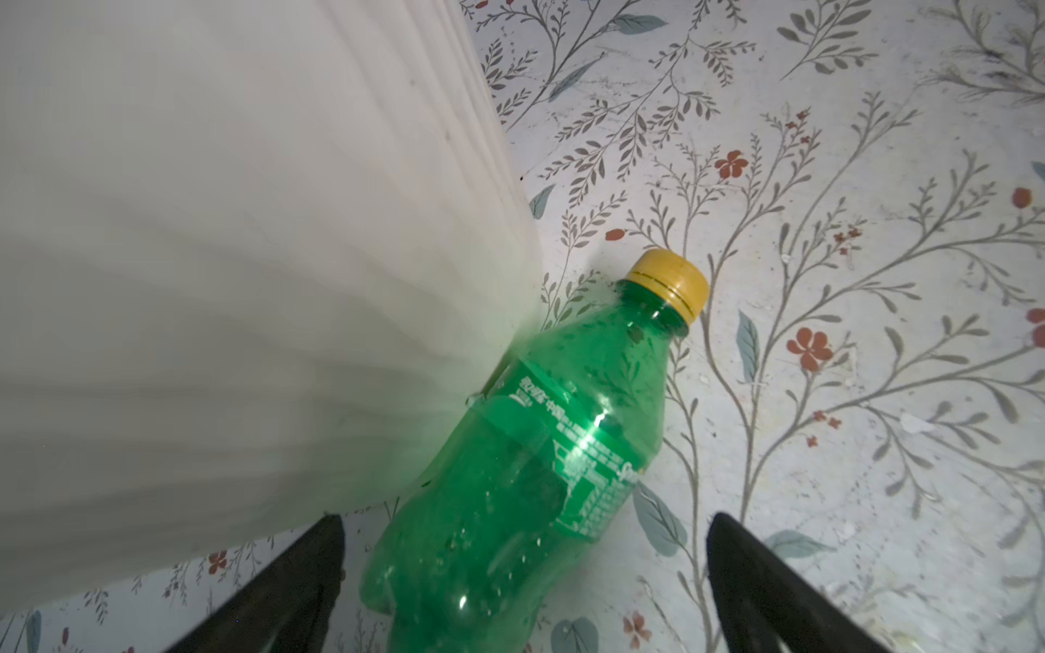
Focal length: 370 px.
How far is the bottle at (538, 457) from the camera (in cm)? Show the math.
Physical size ≈ 5.9 cm
Edge pixels: (469, 409), (616, 512)
Size in pixels = sqrt((616 - 469)^2 + (512 - 409)^2) = 179 px
Depth = focal length * physical size / size in pixels = 370 * 5.9 / 179 = 12.2 cm
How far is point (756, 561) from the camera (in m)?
0.08
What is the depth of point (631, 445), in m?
0.11
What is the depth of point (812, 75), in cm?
18.2
